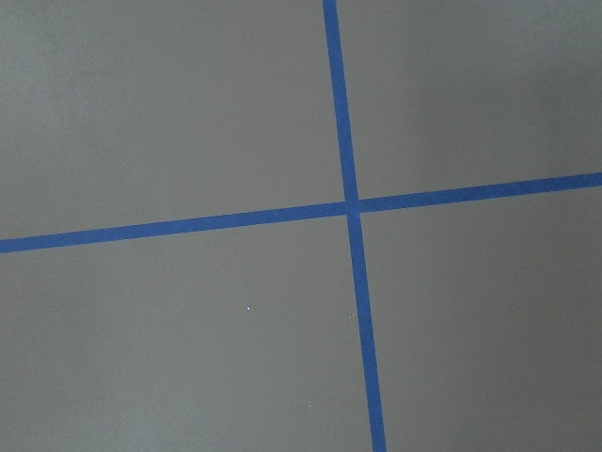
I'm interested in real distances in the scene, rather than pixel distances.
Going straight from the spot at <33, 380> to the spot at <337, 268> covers 9.9 in.
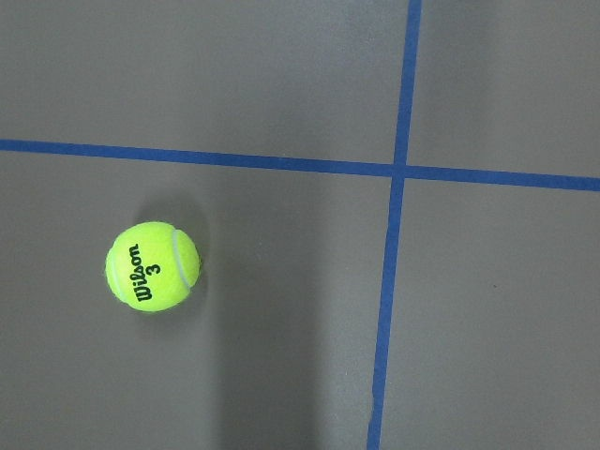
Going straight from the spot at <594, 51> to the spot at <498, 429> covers 11.9 in.
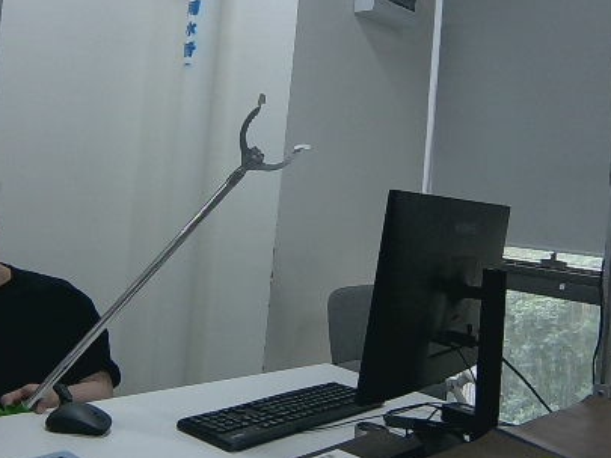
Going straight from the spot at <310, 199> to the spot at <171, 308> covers 26.0 in.
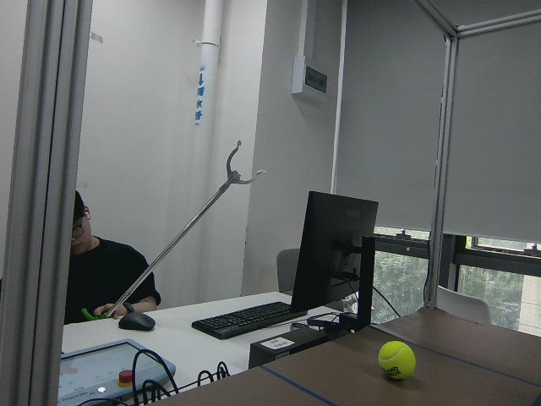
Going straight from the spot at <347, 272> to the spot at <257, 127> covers 59.5 in.
